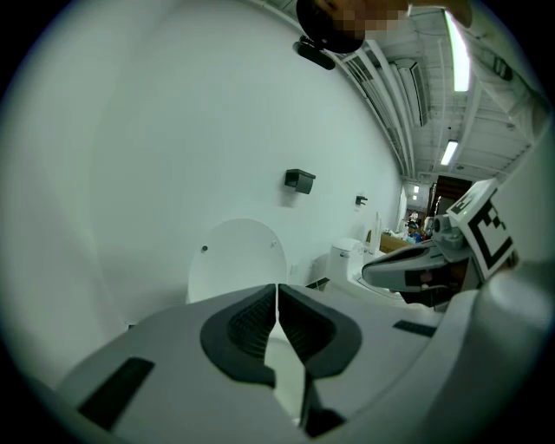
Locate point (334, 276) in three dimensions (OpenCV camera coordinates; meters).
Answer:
(0.501, 0.469, 1.004)

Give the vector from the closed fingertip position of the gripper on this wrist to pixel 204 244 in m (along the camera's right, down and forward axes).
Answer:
(-0.222, 0.018, 0.250)

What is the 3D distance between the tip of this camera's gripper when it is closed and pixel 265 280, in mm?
419

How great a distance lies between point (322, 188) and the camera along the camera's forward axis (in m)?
1.03

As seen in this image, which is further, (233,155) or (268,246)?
(233,155)

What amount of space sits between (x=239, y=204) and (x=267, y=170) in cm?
25.9

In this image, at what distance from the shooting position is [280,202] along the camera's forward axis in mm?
841

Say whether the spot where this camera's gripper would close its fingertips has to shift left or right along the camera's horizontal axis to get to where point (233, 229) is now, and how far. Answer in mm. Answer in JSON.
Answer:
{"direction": "left", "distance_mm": 145}

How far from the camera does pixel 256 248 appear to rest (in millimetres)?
465

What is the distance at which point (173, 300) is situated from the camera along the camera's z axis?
57.8cm

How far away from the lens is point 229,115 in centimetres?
54.1

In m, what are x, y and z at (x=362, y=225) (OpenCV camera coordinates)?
(1.291, 0.070, 1.729)

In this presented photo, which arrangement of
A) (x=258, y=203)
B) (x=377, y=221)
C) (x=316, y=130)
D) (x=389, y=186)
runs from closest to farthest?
(x=258, y=203) → (x=316, y=130) → (x=377, y=221) → (x=389, y=186)

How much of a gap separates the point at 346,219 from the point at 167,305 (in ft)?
5.78

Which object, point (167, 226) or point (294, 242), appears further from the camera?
point (294, 242)

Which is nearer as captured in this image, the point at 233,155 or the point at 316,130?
the point at 233,155

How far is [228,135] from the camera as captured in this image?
1.875ft

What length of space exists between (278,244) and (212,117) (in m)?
0.69

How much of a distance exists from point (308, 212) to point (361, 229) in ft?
4.17

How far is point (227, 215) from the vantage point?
673mm

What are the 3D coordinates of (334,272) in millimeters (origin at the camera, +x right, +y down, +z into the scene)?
(500, 438, 1006)

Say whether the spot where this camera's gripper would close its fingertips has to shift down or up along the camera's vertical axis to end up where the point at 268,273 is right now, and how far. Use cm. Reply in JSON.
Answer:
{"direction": "down", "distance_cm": 15.4}

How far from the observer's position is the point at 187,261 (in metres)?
0.60

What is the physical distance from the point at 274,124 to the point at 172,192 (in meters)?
0.68

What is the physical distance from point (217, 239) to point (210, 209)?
0.30 meters

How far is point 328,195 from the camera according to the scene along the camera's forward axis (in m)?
1.10

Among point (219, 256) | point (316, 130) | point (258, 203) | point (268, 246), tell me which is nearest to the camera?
point (219, 256)
